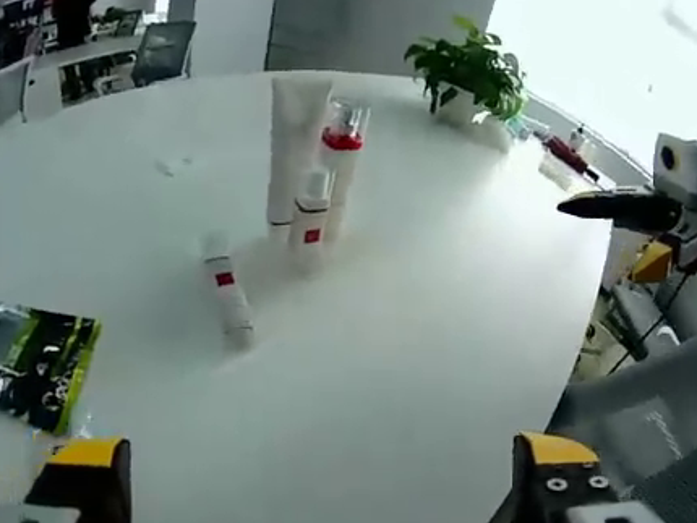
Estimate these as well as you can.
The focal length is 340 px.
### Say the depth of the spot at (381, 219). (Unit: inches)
18.7 inches.

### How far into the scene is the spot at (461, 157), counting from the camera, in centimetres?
77.4 centimetres.

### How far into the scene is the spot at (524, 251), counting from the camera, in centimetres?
51.7 centimetres.

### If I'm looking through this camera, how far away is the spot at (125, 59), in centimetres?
216.6 centimetres.

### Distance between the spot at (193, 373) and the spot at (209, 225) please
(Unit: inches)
7.7 inches.

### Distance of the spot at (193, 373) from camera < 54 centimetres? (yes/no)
Yes.

